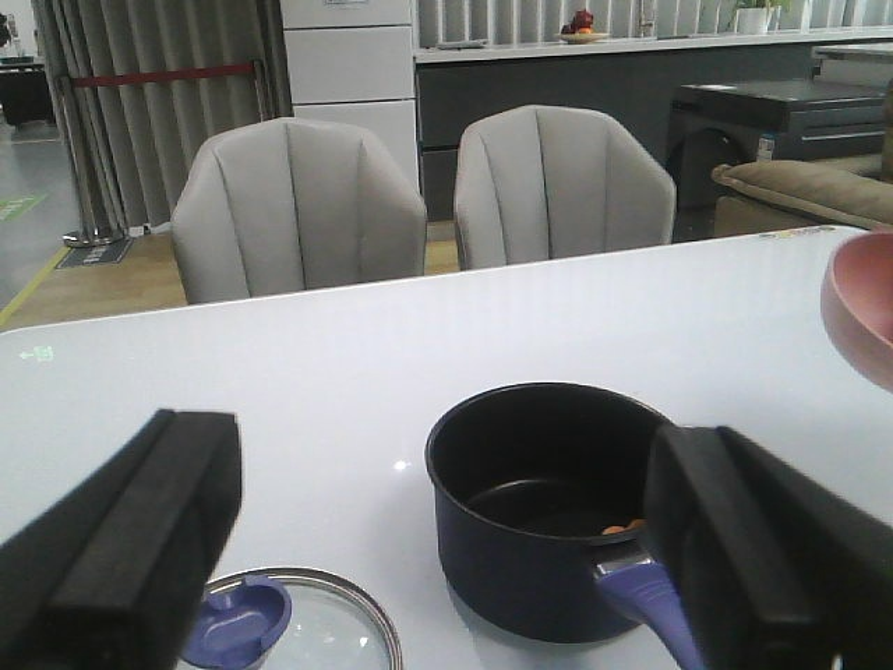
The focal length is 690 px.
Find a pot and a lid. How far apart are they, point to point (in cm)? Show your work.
Pot: at (537, 466), depth: about 52.6 cm
Lid: at (339, 628), depth: about 42.3 cm
Difference in the image plane: about 15.4 cm
Depth difference = 52.6 - 42.3 = 10.3 cm
Total distance = sqrt(difference in the image plane^2 + depth difference^2) = sqrt(15.4^2 + 10.3^2) = 18.5 cm
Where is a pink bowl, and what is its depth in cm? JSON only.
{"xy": [857, 286], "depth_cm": 48.5}
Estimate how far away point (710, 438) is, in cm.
10.7
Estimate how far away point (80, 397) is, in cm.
68.7
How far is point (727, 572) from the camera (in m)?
0.09
